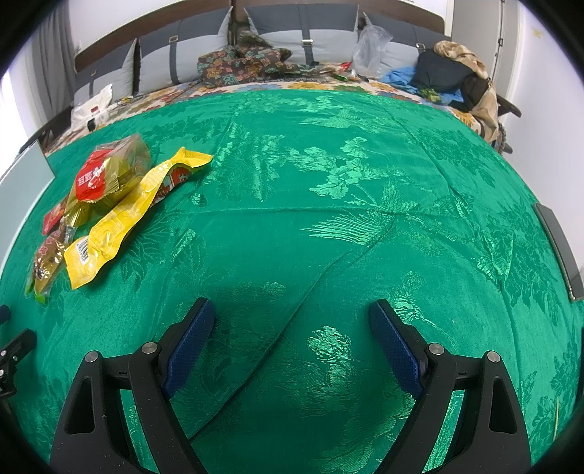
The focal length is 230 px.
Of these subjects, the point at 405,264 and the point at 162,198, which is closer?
the point at 405,264

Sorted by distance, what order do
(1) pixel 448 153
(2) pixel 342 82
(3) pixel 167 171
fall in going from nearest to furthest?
(3) pixel 167 171
(1) pixel 448 153
(2) pixel 342 82

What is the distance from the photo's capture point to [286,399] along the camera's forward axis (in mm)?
86

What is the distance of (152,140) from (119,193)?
0.558 feet

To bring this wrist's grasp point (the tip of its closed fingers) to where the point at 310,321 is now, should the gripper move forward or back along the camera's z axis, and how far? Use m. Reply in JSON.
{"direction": "back", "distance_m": 0.019}

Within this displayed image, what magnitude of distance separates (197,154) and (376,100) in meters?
0.347

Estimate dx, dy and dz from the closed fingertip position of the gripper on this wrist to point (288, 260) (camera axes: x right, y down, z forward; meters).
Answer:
(-0.002, -0.025, 0.004)

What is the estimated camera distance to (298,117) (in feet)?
0.877

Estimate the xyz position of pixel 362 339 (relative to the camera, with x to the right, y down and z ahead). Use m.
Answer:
(0.038, 0.050, 0.103)

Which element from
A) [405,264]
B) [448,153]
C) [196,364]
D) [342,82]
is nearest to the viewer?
[196,364]

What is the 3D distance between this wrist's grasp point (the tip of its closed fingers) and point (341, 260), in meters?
0.040

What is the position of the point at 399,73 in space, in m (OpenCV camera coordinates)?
(0.532, -0.813, 0.760)

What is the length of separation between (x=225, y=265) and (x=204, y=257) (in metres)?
0.016

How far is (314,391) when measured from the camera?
0.089m

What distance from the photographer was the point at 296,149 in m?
0.212

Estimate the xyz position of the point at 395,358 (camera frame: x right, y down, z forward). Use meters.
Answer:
(0.044, 0.049, 0.077)

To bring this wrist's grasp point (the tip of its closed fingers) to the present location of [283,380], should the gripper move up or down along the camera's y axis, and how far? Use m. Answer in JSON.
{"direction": "down", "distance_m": 0.030}

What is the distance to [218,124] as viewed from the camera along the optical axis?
0.262 m

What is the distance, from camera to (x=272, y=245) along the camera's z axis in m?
0.140

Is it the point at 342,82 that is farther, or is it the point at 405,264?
the point at 342,82

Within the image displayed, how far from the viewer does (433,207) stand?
16.1 cm

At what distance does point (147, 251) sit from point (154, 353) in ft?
0.314

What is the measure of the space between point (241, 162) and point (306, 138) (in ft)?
0.261

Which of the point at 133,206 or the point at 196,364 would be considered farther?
the point at 133,206

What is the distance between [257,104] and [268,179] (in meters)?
0.211

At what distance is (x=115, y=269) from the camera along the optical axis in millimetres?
127

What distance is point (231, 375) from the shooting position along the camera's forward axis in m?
0.093
